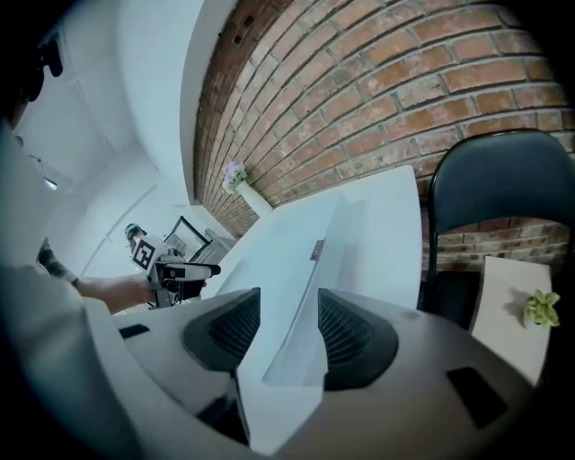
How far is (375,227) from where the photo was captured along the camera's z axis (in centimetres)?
24.1

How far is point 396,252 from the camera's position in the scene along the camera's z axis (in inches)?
6.96

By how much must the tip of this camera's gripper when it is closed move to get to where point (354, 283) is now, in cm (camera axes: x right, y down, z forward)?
(11.0, 3.8, 8.3)

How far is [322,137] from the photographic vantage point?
37.5cm

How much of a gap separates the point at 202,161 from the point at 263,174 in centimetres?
70.9

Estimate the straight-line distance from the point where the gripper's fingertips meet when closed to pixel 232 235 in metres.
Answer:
2.531

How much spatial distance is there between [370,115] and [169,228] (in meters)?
2.967

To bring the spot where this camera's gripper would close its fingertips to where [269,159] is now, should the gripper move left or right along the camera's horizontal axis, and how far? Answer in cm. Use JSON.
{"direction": "left", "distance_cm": 7.9}

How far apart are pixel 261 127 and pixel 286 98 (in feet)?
0.529

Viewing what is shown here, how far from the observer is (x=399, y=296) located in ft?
0.429

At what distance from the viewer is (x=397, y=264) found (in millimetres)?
162

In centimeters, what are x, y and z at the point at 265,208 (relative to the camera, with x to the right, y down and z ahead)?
(-13.5, -9.4, 79.7)

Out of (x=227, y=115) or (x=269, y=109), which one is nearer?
(x=269, y=109)

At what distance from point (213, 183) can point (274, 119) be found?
0.998 m

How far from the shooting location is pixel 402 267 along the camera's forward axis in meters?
0.155

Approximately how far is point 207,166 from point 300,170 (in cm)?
90.0

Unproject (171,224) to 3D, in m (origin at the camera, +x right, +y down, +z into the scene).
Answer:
(-2.135, -0.008, 2.035)

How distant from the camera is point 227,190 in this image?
2.373 feet

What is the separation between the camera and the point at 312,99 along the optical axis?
11.91 inches

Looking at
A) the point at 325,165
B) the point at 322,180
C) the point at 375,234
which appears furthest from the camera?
the point at 322,180

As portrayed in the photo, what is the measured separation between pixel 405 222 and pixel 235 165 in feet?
2.306

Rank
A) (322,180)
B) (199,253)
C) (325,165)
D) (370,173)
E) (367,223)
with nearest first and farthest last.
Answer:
(367,223), (370,173), (325,165), (322,180), (199,253)

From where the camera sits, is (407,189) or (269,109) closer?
(407,189)

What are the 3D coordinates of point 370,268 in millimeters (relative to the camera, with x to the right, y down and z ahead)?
(129, 68, 189)

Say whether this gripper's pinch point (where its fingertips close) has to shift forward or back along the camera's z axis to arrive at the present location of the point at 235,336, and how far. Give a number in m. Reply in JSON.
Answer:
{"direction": "back", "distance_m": 0.033}

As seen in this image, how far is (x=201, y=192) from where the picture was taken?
1.623 metres

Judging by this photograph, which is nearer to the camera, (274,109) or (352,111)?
(352,111)
